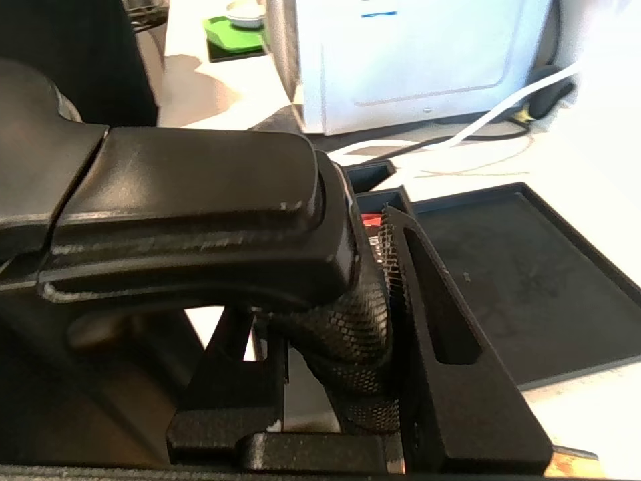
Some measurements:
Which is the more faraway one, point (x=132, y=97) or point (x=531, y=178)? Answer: Point (x=132, y=97) is further.
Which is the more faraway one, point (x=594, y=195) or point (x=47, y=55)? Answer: Point (x=47, y=55) is further.
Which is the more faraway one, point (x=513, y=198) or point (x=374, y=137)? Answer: Point (x=374, y=137) is further.
